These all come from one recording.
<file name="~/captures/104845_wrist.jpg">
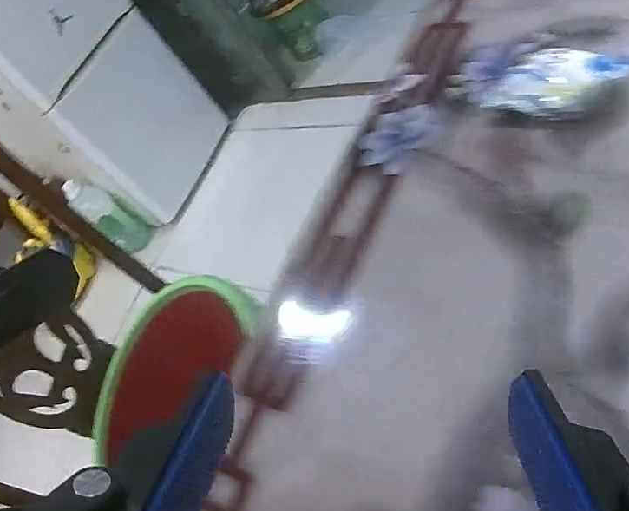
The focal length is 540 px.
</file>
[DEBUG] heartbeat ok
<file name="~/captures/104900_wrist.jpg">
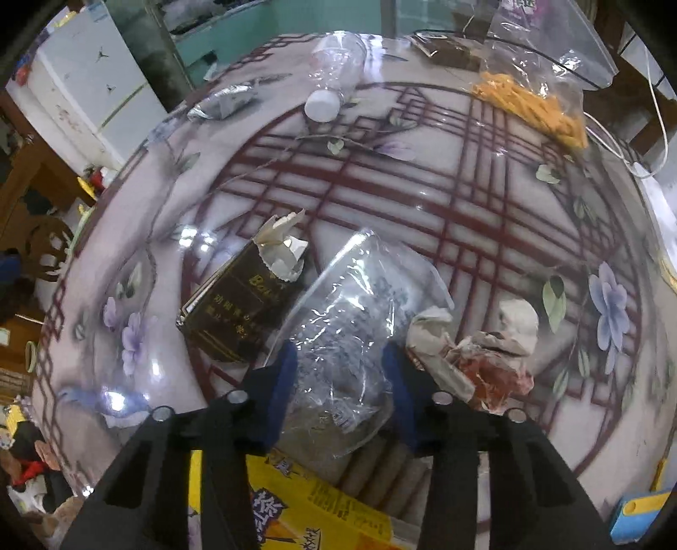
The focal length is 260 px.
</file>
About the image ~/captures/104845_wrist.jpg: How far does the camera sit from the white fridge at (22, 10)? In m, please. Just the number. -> 1.24
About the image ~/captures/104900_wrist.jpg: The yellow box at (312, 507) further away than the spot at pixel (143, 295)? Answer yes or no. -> no
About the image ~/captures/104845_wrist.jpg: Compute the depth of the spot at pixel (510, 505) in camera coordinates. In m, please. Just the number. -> 0.22
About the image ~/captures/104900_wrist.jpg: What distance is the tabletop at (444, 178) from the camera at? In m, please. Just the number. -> 0.18
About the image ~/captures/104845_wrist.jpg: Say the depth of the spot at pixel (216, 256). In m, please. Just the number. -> 1.62
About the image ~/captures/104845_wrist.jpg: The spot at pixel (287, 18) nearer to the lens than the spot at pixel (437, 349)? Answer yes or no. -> no
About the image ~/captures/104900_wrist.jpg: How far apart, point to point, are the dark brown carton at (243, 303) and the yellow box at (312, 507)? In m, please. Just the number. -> 0.11
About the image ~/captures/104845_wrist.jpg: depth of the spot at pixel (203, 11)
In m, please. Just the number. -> 1.66
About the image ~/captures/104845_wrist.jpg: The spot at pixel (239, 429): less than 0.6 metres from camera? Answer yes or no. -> yes
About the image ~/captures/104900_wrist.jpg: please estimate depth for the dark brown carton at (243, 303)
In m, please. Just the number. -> 0.13
